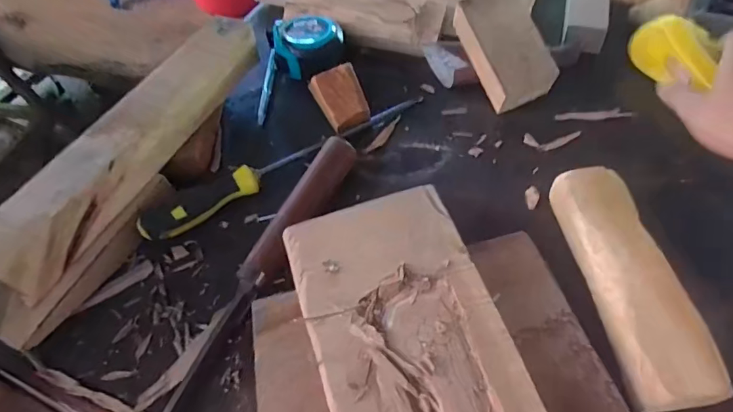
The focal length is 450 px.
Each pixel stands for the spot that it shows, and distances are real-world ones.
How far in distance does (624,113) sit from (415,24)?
0.778 feet

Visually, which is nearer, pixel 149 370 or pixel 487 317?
pixel 487 317

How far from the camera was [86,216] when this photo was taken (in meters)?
0.366

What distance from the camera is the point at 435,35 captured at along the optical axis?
0.494 metres

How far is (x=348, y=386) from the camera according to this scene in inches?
10.63

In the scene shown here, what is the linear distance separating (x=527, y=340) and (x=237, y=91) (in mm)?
394

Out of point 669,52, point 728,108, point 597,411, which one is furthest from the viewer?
point 669,52

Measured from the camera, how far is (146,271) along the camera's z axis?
0.386m

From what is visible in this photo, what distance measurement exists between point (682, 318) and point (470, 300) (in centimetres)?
13.4

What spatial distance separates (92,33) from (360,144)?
0.988 m

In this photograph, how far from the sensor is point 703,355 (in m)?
0.259

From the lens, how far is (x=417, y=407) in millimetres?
259

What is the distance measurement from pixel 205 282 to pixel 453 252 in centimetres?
20.8

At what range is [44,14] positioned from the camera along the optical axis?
42.93 inches

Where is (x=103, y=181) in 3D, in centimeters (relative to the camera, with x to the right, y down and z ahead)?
(-20.6, -2.0, 36.7)

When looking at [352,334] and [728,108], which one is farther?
[728,108]

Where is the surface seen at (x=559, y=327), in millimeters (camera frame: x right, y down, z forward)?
(131, 82, 295)

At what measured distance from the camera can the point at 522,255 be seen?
32.6 centimetres

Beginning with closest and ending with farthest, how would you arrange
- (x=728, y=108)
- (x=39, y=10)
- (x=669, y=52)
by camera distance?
(x=728, y=108) < (x=669, y=52) < (x=39, y=10)

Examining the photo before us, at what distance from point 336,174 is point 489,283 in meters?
0.169

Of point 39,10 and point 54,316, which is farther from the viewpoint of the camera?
point 39,10

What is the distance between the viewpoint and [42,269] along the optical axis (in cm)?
34.4

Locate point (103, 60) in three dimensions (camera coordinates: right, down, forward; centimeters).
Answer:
(-64.5, -36.0, 114.8)
